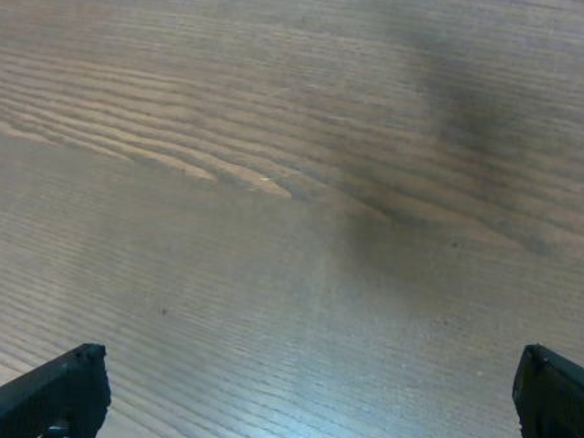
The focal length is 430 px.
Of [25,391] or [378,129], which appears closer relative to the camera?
[25,391]

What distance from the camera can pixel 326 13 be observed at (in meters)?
0.347

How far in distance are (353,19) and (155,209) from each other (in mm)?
218

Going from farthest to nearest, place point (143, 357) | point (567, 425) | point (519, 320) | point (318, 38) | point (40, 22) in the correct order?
1. point (40, 22)
2. point (318, 38)
3. point (143, 357)
4. point (519, 320)
5. point (567, 425)

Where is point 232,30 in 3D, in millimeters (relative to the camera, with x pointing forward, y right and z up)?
(359, -50, 159)

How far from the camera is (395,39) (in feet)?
1.078

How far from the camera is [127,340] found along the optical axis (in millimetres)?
304

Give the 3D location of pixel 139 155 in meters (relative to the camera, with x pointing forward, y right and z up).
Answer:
(0.344, -0.121, 0.051)

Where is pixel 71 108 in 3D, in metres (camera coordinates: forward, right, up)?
(0.369, -0.189, 0.095)

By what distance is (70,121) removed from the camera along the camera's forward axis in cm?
36.6

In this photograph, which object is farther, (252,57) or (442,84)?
(252,57)

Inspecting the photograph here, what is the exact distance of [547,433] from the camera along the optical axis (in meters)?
0.077

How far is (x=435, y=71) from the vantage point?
0.316 m

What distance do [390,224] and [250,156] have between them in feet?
0.384

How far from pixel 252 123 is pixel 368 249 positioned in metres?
0.133

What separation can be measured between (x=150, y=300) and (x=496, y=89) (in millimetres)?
293

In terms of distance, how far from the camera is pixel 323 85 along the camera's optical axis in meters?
0.330

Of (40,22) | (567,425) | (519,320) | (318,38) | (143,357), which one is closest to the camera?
(567,425)

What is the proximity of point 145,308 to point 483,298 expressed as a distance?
23.2 centimetres

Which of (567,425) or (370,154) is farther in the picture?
(370,154)

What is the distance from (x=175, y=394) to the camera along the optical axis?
0.288 metres

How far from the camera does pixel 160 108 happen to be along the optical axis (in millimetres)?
352

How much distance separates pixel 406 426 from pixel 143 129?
0.956 feet
